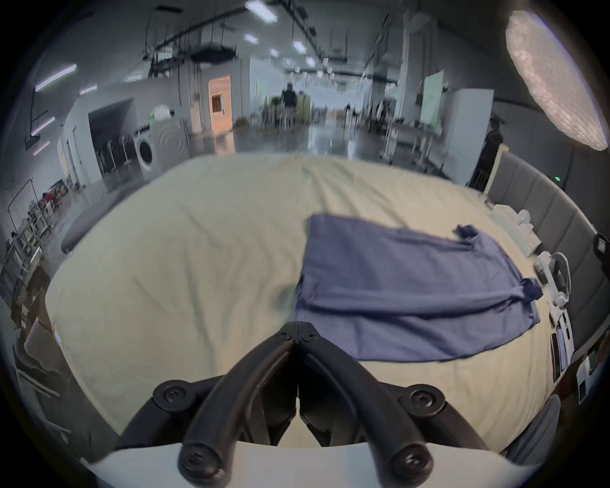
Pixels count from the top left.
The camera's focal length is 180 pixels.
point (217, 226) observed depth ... 36 cm
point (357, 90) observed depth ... 428 cm
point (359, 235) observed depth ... 35 cm
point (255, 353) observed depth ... 7 cm
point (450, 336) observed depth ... 20 cm
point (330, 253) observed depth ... 31 cm
